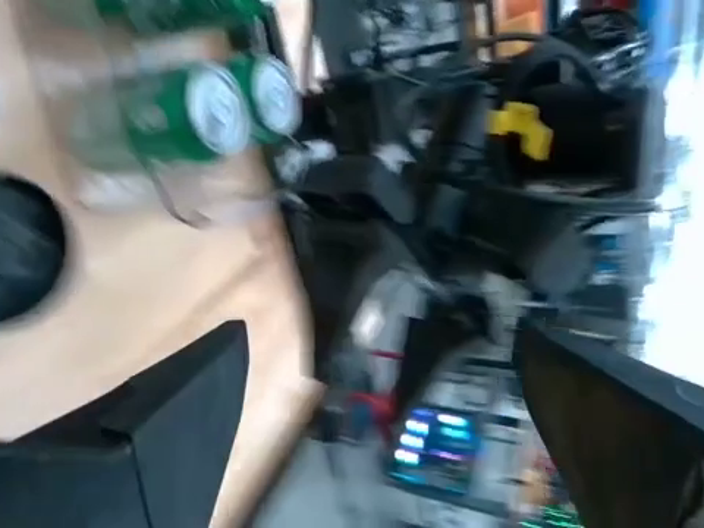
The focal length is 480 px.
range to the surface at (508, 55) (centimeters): 30.8
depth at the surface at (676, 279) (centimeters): 388.8
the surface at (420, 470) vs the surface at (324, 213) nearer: surface at (324, 213)
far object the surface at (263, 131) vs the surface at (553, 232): surface at (263, 131)
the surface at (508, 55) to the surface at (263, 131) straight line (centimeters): 17.3
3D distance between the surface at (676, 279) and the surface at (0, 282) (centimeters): 455.8
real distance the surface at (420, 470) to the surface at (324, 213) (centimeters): 343.8
